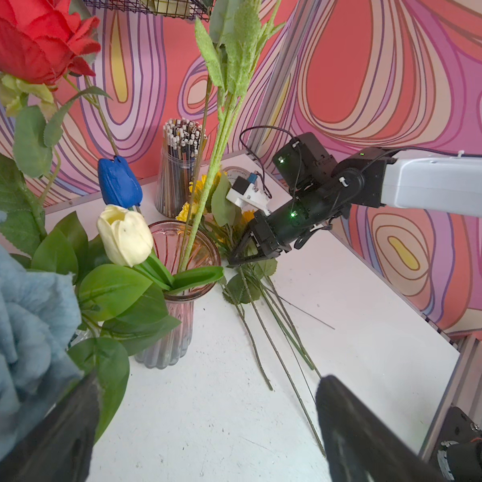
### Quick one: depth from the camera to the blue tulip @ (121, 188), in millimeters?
Approximately 221 mm.

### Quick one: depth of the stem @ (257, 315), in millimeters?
Approximately 509 mm.

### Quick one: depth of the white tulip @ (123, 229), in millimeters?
Approximately 172 mm.

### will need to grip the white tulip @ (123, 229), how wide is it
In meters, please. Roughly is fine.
About 0.03 m, judging by the image.

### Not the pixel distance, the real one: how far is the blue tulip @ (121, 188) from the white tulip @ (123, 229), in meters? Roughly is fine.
0.06 m or so.

